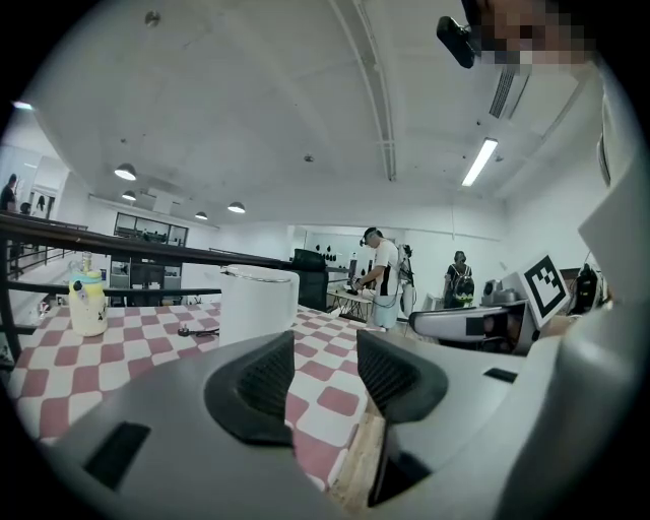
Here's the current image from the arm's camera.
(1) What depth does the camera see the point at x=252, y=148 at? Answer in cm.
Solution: 297.4 cm
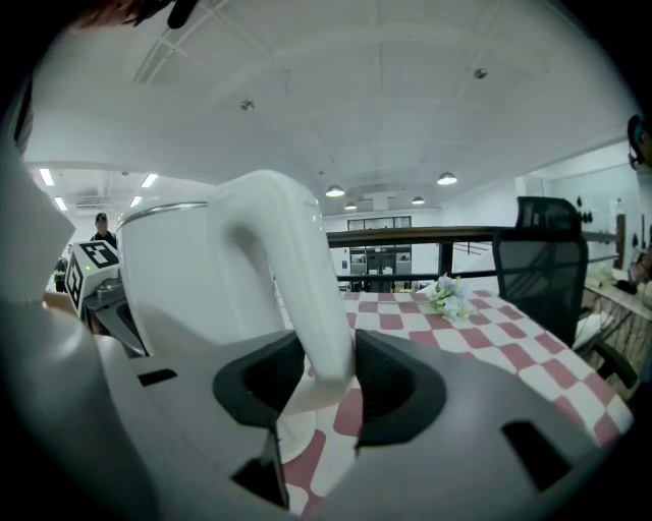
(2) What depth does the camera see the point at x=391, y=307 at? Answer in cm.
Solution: 48.0 cm
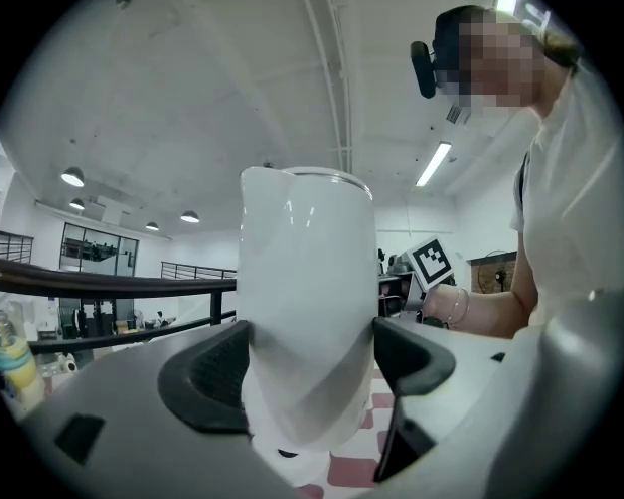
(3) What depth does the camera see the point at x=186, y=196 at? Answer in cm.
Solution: 415.2 cm
